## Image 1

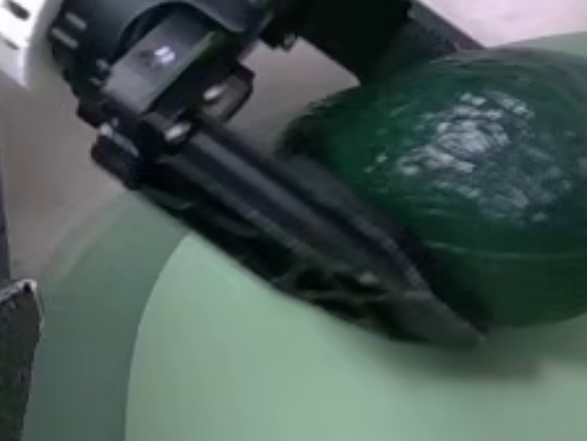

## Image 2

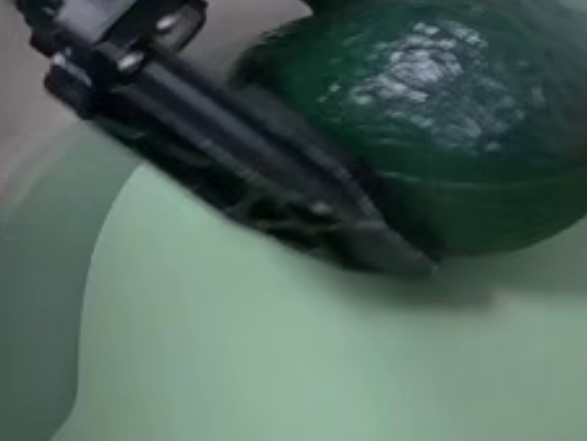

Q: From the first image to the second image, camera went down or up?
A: down
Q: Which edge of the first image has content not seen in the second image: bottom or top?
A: top
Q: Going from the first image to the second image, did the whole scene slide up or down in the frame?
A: up
